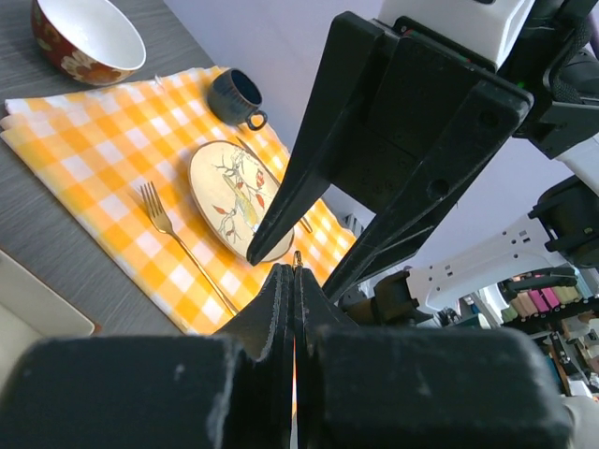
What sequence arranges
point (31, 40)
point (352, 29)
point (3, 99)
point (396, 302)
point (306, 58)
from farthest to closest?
point (306, 58), point (396, 302), point (31, 40), point (3, 99), point (352, 29)

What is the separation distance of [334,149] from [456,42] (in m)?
0.069

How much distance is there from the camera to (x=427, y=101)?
161mm

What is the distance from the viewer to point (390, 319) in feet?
1.825

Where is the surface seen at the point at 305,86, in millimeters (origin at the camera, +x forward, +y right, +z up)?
(722, 10, 276)

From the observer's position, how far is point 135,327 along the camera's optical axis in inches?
13.80

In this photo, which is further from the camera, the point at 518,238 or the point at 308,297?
the point at 518,238

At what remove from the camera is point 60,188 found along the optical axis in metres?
0.346

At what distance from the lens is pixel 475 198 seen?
2.499 ft

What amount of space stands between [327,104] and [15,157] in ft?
1.051

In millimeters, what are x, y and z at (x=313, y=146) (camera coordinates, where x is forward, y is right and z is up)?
(175, 6, 38)

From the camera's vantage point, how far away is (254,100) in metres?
0.638

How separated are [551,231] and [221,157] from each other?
0.451 meters

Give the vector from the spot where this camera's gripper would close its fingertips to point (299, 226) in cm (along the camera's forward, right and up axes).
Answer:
(51.1, 0.1, 1.8)

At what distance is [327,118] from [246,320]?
11.3 cm

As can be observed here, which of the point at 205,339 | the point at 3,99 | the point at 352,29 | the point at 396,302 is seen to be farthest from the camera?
the point at 396,302

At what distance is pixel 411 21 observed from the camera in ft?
0.521

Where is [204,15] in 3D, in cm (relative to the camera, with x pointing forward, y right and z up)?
(68.9, -18.1, 40.0)

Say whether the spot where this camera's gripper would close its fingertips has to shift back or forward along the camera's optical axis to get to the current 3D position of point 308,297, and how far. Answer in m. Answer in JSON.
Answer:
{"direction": "back", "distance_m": 0.046}

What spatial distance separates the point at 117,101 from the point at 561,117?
46.0cm

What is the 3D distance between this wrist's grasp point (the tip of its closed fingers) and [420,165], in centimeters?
7.2

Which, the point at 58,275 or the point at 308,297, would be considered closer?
the point at 308,297

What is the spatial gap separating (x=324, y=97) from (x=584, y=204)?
15.70 inches

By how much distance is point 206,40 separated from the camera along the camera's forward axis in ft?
2.337

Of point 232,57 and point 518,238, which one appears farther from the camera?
point 232,57

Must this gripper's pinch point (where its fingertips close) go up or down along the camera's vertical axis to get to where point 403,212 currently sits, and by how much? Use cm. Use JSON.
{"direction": "up", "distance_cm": 2.4}

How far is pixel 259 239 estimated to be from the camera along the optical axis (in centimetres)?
18.0
